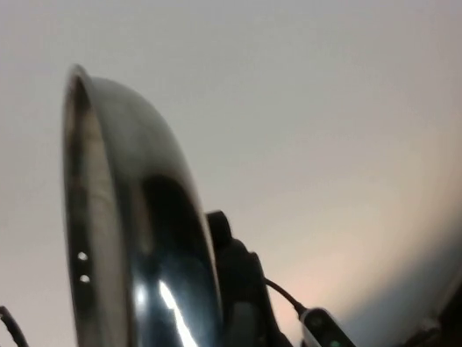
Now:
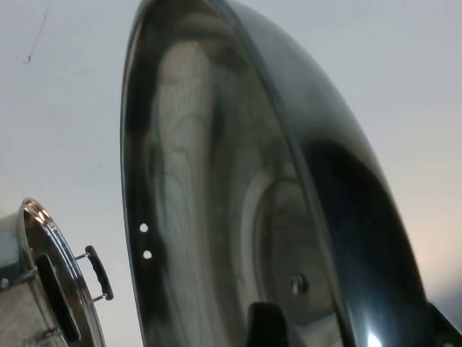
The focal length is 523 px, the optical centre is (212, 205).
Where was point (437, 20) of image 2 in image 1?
[318, 50]
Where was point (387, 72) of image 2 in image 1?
[280, 102]
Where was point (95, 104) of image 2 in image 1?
out of view
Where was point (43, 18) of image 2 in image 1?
out of view
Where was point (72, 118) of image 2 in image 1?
out of view
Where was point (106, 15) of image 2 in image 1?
out of view
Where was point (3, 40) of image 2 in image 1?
out of view
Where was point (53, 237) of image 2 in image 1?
out of view
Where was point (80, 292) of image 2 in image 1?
out of view
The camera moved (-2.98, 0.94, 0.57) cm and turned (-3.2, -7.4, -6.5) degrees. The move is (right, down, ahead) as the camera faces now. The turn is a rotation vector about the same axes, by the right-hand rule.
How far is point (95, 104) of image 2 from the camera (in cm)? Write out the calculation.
Match in image 1: out of view, so can't triangulate
Depth by eye: about 69.9 cm
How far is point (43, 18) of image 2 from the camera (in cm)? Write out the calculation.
Match in image 1: out of view, so can't triangulate
Depth by eye: about 57.7 cm
